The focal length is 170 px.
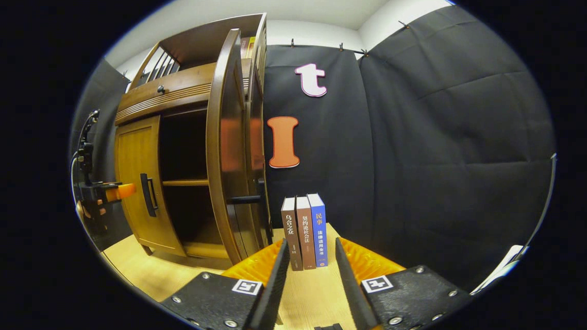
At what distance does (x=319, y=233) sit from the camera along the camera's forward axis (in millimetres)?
463

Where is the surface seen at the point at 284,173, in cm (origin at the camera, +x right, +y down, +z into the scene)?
(-5.0, 5.7, 93.6)

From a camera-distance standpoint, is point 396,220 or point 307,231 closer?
point 307,231

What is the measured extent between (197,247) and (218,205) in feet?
1.75

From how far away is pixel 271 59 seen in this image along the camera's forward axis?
0.92 m

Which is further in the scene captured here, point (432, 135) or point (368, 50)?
point (368, 50)

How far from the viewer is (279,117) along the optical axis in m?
0.92

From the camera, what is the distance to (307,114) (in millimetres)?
933

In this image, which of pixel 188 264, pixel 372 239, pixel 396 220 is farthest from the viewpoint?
pixel 372 239

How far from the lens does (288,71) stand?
927 millimetres

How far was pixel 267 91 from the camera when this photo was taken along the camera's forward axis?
916 mm

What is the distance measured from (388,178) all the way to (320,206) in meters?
0.60

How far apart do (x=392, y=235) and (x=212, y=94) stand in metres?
1.05

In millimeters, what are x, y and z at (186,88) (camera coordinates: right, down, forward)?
(-317, -249, 357)

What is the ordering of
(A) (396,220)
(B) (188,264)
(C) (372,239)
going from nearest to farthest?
(B) (188,264) → (A) (396,220) → (C) (372,239)

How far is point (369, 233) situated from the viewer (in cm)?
93.0

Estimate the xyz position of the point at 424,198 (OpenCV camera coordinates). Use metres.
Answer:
(0.608, 0.186, 0.576)

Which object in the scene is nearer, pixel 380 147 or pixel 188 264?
pixel 188 264

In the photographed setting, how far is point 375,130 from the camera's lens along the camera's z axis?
0.93 m

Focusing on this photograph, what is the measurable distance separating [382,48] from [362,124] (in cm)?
66.3

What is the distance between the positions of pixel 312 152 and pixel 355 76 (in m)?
0.69

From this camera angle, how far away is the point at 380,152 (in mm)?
902

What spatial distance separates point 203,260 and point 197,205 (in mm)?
391
